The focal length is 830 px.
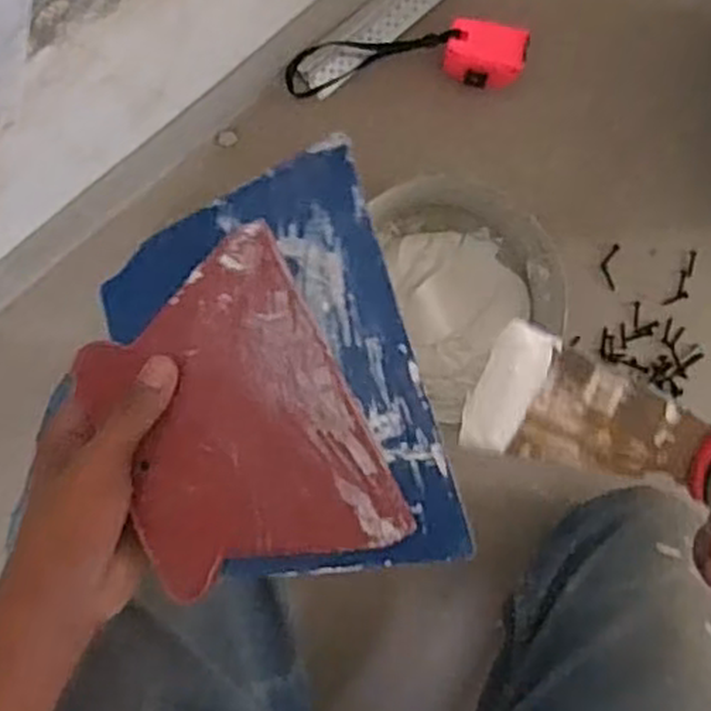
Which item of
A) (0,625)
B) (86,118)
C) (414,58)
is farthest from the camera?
(414,58)

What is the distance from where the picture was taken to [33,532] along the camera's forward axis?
398 millimetres

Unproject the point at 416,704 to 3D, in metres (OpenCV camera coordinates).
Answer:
(0.052, 0.293, 0.741)

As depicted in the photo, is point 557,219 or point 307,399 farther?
point 557,219

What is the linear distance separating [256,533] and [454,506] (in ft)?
0.318

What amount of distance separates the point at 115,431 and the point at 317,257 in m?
0.130

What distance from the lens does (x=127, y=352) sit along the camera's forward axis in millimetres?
429

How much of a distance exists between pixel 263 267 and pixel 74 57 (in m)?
0.143

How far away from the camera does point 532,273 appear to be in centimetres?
69.4

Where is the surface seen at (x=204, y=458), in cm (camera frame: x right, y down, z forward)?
(-7.5, 5.0, 42.2)

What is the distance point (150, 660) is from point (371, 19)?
51.6 centimetres

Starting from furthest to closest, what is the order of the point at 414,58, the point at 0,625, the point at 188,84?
the point at 414,58
the point at 188,84
the point at 0,625

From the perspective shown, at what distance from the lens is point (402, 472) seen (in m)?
0.413

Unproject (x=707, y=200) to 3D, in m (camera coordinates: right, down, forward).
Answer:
(0.313, -0.139, 0.719)

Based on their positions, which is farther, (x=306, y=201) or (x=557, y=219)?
(x=557, y=219)

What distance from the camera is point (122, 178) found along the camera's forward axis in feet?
2.213

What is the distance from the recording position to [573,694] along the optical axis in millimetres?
556

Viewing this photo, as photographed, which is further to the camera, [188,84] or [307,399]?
[188,84]

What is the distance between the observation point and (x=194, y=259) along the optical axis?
432mm

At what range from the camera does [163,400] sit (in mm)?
420

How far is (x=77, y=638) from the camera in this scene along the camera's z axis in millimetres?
409

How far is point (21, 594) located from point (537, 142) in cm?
55.1

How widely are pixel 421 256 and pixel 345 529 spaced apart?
13.14 inches
